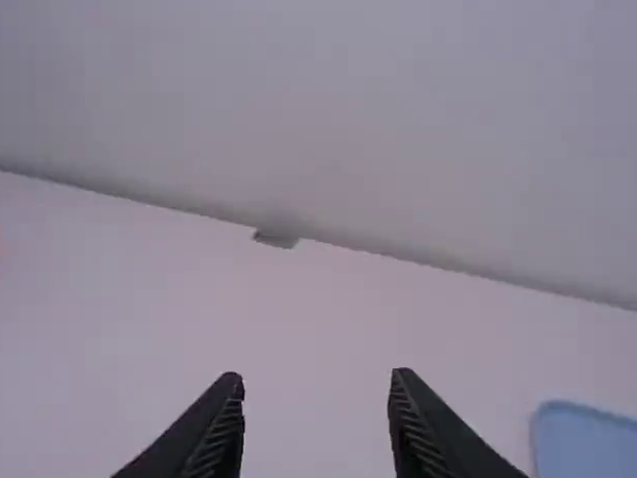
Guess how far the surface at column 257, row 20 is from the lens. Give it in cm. 46.5 centimeters.
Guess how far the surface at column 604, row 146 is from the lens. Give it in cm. 43.1 centimeters.
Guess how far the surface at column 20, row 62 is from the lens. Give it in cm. 60.3 centimeters.
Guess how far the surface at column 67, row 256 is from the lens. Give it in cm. 55.8 centimeters.
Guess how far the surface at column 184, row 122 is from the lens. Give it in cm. 58.0 centimeters.
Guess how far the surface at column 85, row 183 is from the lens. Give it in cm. 72.0 centimeters.
